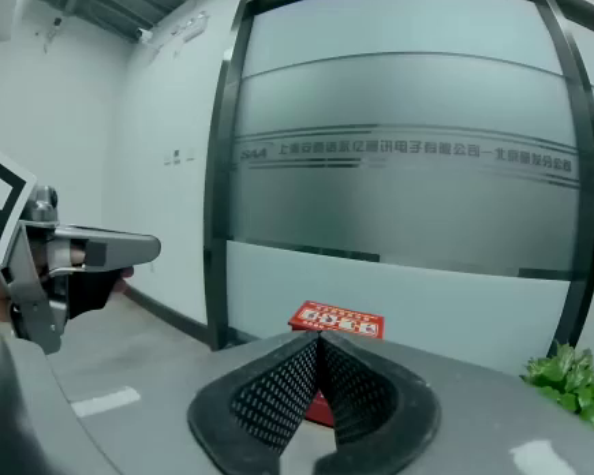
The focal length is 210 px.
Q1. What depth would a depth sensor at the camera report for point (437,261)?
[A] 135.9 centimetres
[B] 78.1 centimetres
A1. [B]

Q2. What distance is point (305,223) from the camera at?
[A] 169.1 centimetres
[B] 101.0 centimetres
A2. [B]

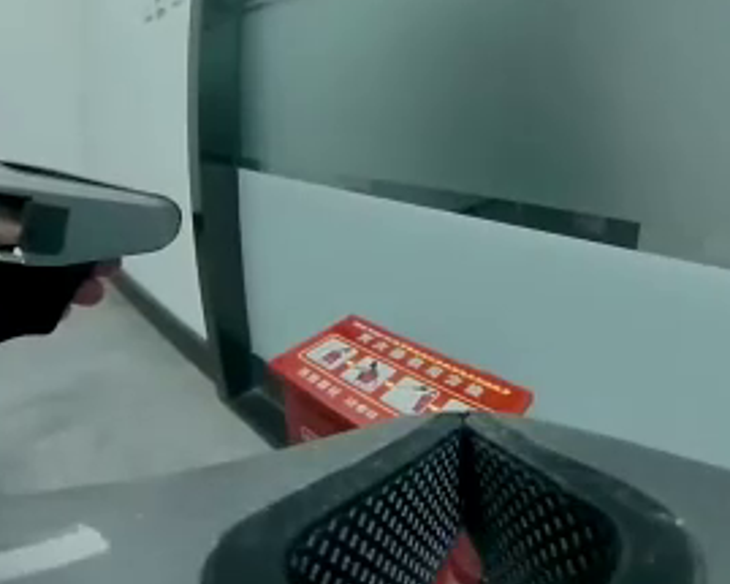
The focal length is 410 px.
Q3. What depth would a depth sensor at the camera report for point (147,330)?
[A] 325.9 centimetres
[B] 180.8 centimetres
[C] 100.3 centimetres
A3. [B]

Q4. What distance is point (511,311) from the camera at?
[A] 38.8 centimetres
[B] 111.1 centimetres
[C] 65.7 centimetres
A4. [C]

